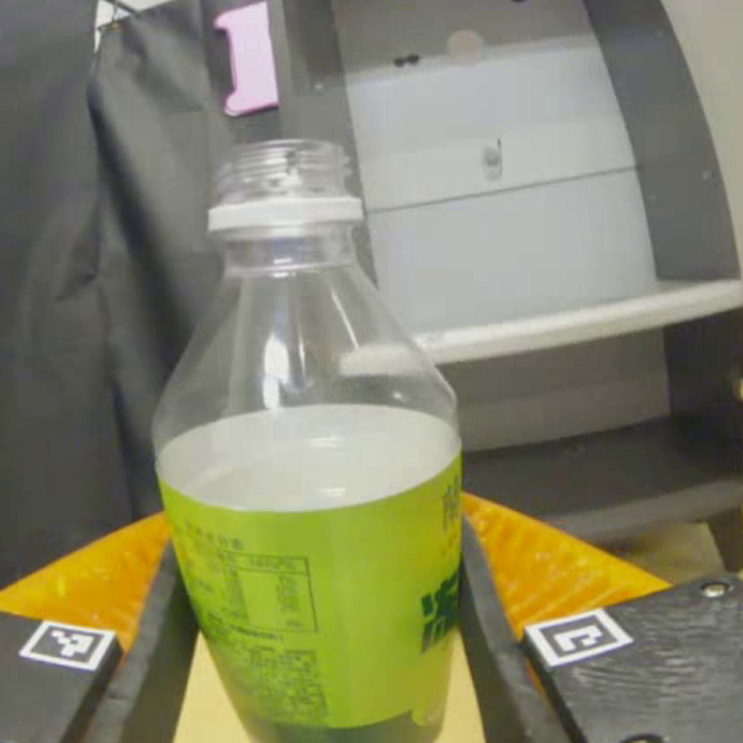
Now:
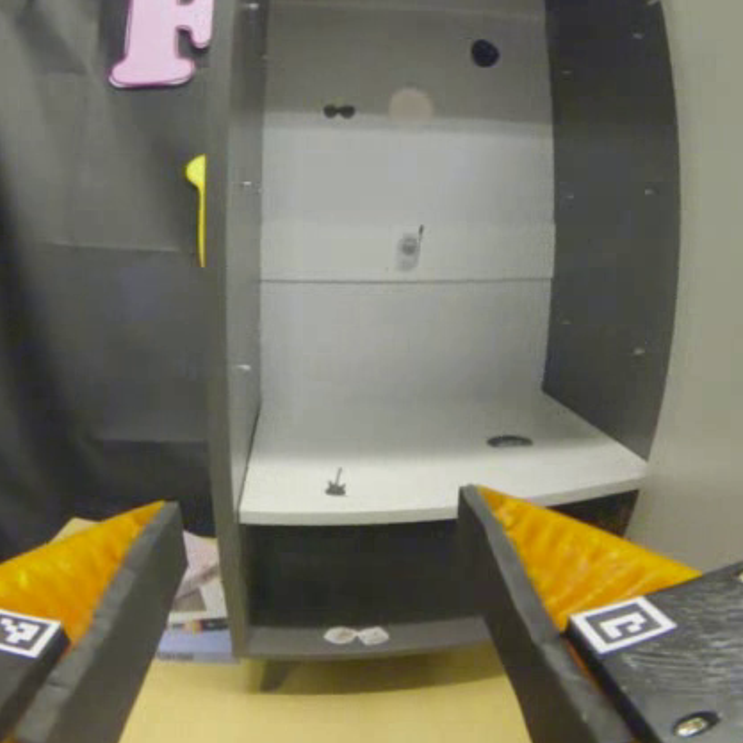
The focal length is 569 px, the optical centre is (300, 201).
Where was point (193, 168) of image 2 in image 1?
hidden
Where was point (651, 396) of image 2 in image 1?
[728, 210]
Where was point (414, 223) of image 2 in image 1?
[491, 138]
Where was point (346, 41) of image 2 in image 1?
[398, 8]
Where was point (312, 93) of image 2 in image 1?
[380, 51]
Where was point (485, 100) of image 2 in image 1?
[529, 27]
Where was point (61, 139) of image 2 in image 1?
[192, 162]
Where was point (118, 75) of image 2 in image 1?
[232, 105]
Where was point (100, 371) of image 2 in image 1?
hidden
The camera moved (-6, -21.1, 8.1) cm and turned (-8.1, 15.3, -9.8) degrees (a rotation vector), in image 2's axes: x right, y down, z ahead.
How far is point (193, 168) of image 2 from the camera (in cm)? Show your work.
In image 1: hidden, so can't triangulate
Depth ≈ 113.1 cm
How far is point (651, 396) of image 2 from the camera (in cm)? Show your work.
In image 1: (728, 210)
Lens distortion: too large to triangulate
Depth ≈ 44.1 cm
